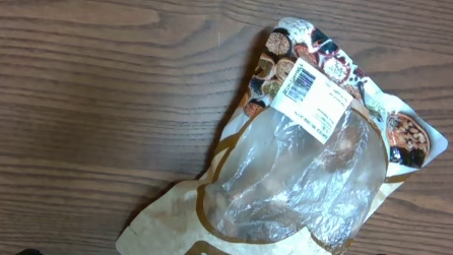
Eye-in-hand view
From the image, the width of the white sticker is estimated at 4 cm.
